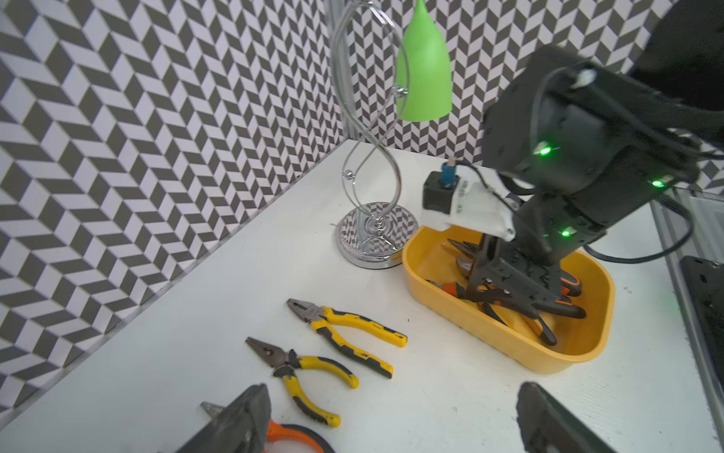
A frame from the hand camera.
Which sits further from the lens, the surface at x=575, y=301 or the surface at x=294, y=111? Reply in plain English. The surface at x=294, y=111, it's more distant.
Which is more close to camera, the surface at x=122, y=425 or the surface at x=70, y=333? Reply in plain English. The surface at x=122, y=425 is nearer the lens.
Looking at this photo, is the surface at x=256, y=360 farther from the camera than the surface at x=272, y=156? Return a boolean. False
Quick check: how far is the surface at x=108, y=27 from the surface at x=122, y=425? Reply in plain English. Straight line: 0.431 meters.
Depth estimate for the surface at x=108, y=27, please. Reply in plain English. The depth is 0.345 meters.
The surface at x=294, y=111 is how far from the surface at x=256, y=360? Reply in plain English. My estimate is 0.481 meters.
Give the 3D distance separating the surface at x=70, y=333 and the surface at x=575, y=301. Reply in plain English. I get 0.675 meters.
